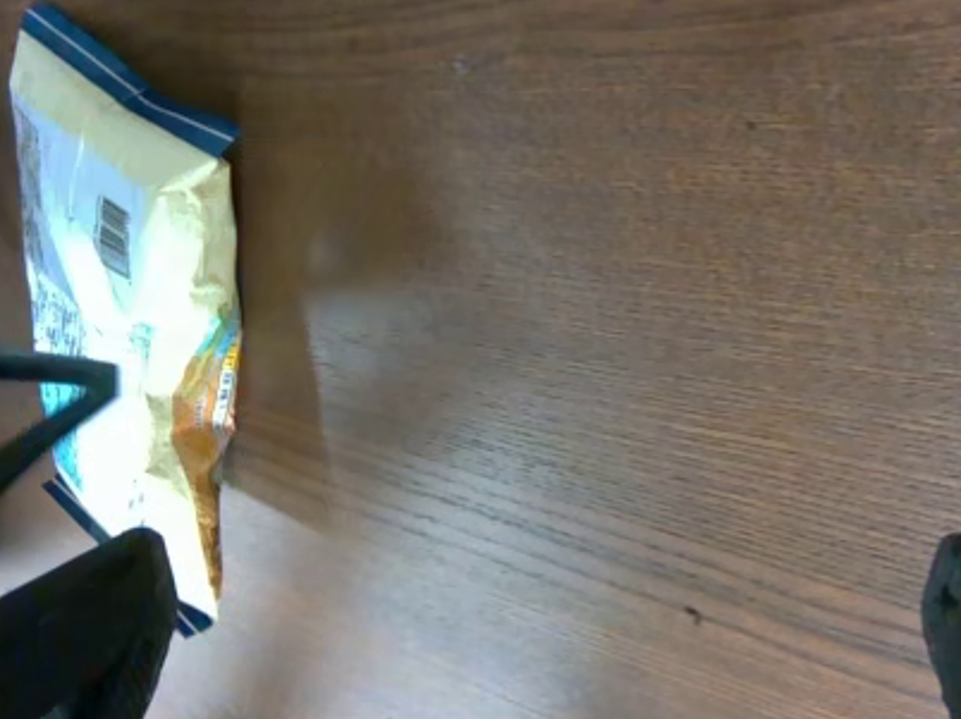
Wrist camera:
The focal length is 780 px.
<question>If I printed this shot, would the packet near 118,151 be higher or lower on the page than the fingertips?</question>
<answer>Higher.</answer>
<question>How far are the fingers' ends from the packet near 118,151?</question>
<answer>24.8 centimetres.</answer>
